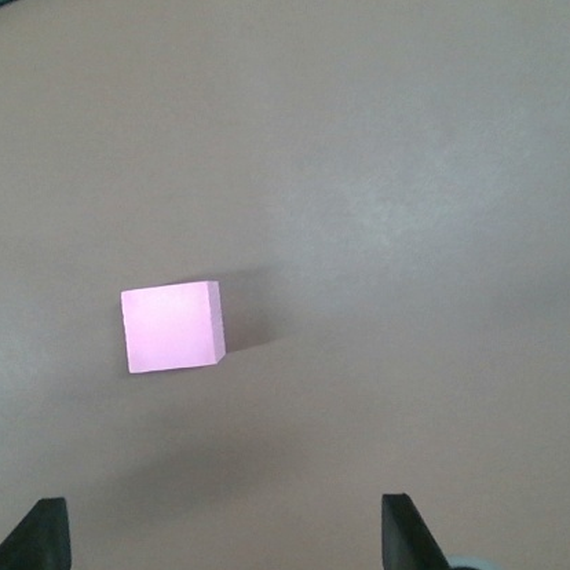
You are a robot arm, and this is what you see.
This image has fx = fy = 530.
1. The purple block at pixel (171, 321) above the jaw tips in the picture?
Yes
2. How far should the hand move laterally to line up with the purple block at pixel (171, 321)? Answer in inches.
Left by 2.0 in
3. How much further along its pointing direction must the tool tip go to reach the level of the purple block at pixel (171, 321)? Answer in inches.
Approx. 8.4 in
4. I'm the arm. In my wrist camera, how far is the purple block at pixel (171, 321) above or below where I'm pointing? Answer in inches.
Up by 1.1 in
